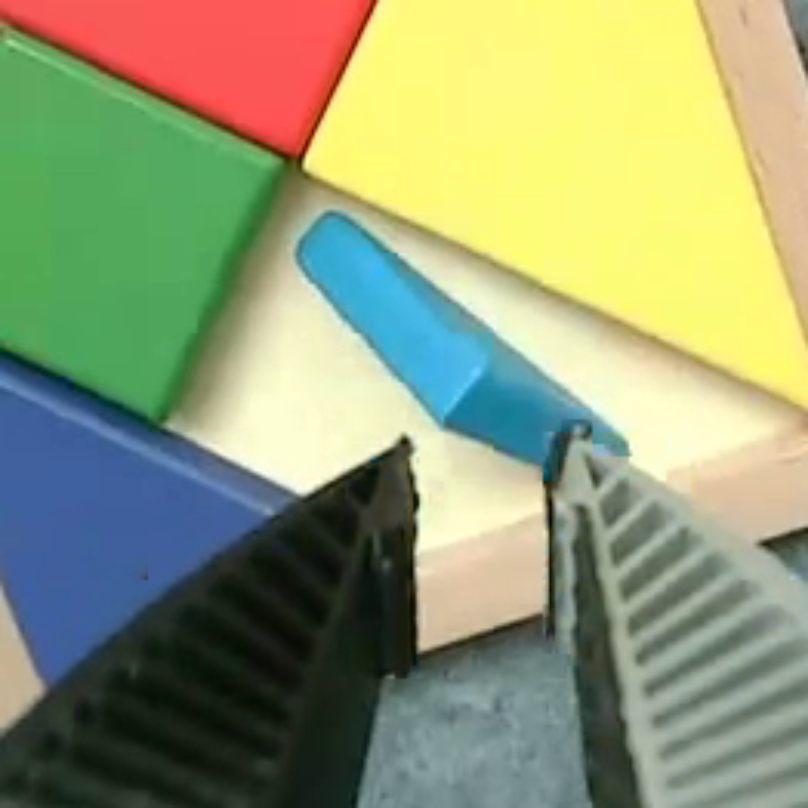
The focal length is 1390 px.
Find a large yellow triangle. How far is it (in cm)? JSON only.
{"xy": [531, 100], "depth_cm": 15.9}
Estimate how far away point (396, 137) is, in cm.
16.0
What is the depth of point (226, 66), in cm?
15.9
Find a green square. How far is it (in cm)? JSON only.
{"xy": [94, 220], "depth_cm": 16.2}
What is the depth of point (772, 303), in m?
0.162
